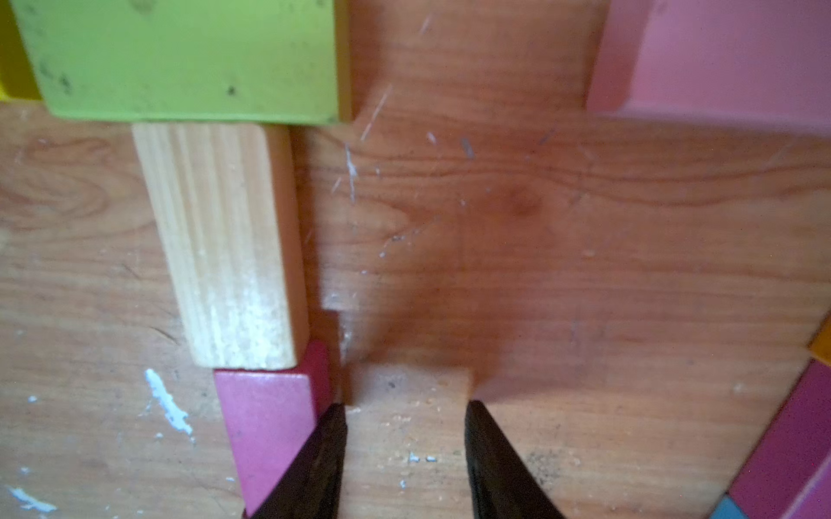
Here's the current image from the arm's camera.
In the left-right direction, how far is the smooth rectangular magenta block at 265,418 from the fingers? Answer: 0.044 m to the left
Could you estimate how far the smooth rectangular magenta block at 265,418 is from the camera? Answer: about 0.090 m
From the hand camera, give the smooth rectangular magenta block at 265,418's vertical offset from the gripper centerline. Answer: 0.006 m up
